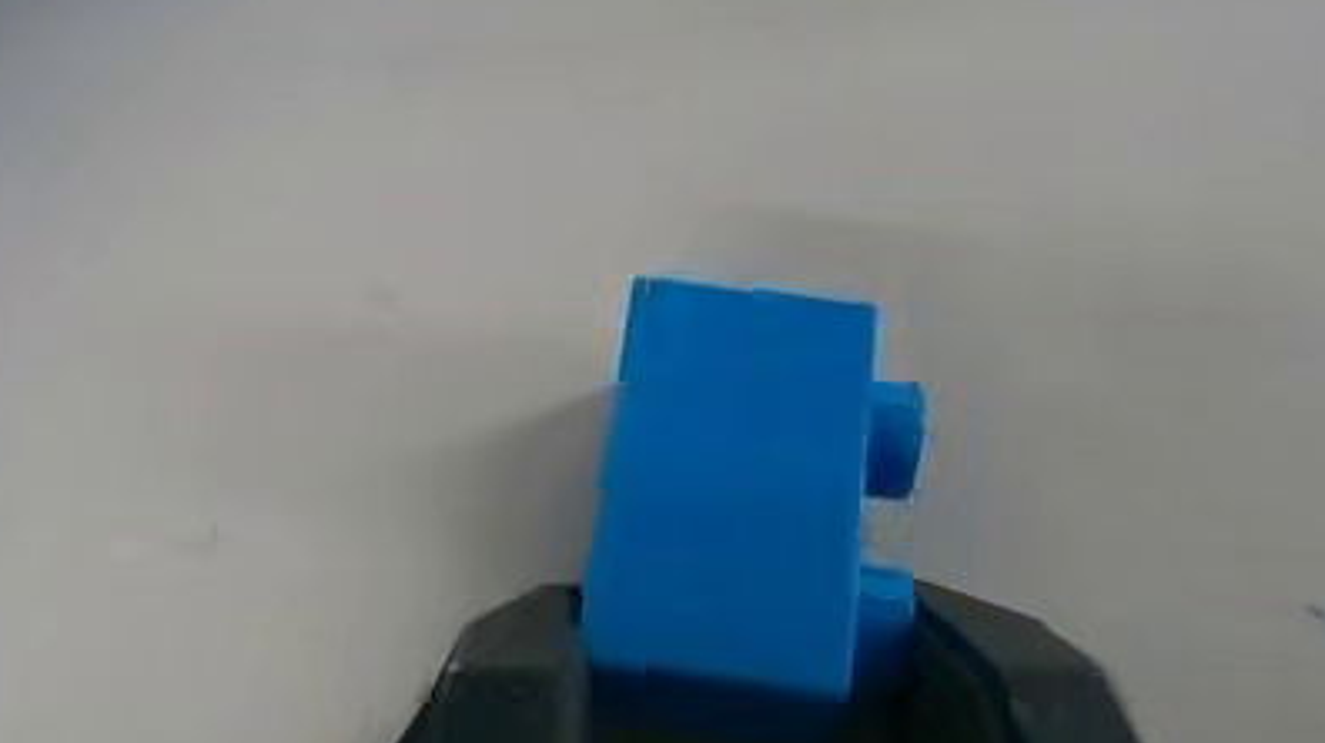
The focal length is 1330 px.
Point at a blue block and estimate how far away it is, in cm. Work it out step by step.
Location: (741, 510)
Edges: (601, 485), (863, 513)
Span in pixels = sqrt((863 - 601)**2 + (513 - 485)**2) = 263 px
Physical span ~ 1.8 cm
Depth = focal length * physical span / span in pixels = 1330 * 1.8 / 263 = 9.1 cm
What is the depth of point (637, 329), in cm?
9.5
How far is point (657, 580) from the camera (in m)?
0.088
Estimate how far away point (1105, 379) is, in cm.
11.6
